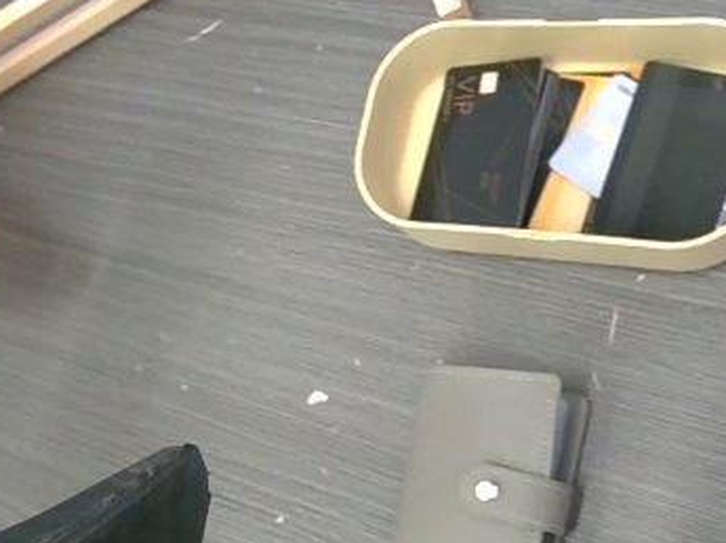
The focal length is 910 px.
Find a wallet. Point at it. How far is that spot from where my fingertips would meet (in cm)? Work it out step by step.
Where the fingertips would meet: pixel (467, 473), depth ≈ 14.9 cm
Wallet: pixel (487, 504), depth ≈ 38.4 cm
Forward = object depth - fingertip depth = 38.4 - 14.9 = 23.5 cm
Right of the fingertips ≈ 0.4 cm
Down from the fingertips ≈ 4.1 cm
Total distance = √(forward² + right² + down²) = √(23.5² + 0.4² + 4.1²) = 23.9 cm
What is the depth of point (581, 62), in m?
0.427
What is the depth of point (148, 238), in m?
0.519
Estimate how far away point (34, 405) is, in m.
0.524
